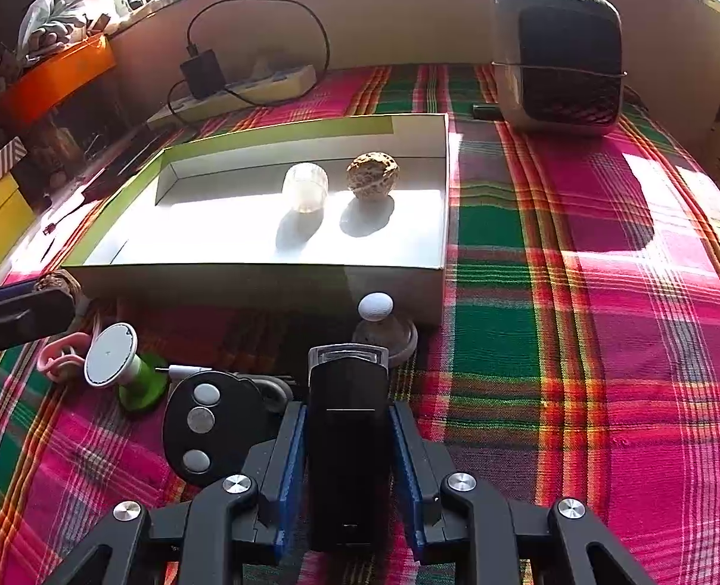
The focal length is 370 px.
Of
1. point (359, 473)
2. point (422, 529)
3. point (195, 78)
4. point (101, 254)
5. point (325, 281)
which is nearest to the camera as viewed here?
point (422, 529)

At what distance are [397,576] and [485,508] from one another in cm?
5.6

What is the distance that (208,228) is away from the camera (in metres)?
0.237

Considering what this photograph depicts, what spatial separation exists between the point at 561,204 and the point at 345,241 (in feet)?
0.455

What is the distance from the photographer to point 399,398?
5.45 inches

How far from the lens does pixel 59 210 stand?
1.201ft

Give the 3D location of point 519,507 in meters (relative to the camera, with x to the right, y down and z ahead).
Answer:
(0.038, 0.049, 0.069)

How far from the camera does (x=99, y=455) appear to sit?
0.443ft

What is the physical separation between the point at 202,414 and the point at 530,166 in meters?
0.254

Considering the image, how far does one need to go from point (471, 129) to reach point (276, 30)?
1.217ft

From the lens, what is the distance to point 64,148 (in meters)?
0.427

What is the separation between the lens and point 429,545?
2.42 inches

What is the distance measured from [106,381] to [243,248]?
4.55 inches

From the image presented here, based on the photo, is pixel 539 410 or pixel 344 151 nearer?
pixel 539 410

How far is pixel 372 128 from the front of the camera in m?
0.241

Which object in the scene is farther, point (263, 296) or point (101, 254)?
point (101, 254)

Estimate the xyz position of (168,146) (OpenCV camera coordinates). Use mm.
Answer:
(-243, -194, 401)

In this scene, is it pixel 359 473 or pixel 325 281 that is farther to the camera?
pixel 325 281

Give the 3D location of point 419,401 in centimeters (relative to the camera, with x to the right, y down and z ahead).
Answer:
(2.3, 4.2, 13.6)

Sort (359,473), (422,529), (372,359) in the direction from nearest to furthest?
1. (422,529)
2. (359,473)
3. (372,359)

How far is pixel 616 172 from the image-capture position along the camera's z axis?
0.736 feet

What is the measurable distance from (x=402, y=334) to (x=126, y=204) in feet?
0.811

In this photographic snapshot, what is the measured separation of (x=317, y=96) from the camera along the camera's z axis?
1.302 ft
